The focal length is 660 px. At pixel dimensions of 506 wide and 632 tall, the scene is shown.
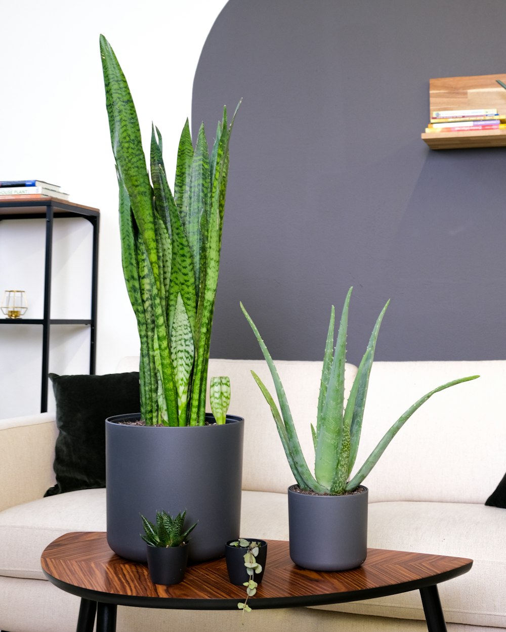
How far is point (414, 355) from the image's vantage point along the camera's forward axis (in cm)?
257

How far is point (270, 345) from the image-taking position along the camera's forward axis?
8.89ft

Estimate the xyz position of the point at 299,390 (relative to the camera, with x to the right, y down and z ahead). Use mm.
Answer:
(153, 244, 2164)

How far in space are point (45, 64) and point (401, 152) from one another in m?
1.75

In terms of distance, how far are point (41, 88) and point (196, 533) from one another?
2703 mm

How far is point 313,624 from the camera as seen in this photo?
152 centimetres

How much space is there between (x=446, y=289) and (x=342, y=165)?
0.65 meters

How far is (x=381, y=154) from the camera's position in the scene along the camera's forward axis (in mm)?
2648

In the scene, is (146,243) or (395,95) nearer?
(146,243)

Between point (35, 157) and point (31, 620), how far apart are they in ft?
7.07

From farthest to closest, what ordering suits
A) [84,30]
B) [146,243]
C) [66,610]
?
[84,30] → [66,610] → [146,243]

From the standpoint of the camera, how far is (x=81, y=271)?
3062 mm

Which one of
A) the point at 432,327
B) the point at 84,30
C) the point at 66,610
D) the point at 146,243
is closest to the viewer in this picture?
the point at 146,243

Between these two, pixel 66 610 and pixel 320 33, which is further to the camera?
pixel 320 33

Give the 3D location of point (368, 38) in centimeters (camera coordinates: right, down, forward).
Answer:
(47, -112, 268)

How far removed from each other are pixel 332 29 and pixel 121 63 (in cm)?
99

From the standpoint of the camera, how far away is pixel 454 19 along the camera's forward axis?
2.58m

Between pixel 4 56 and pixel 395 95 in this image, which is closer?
pixel 395 95

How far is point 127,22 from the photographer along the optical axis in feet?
9.95

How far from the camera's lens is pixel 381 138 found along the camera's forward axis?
2.65 m

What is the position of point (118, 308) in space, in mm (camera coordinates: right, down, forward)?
(-605, -35, 2977)

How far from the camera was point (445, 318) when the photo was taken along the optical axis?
101 inches

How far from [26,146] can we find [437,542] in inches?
102
